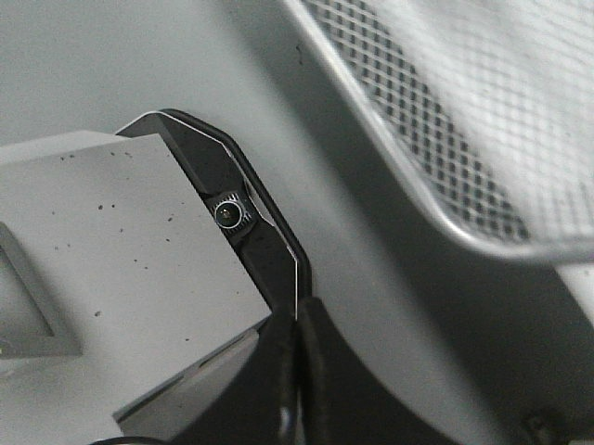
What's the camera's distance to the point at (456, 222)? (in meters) 0.175m
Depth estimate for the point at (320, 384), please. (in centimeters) 7.6cm
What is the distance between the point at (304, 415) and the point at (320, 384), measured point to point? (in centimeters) 1.9cm
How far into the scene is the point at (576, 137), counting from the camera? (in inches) 8.1in
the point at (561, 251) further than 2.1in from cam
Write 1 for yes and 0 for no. 1
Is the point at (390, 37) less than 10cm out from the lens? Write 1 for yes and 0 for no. 0
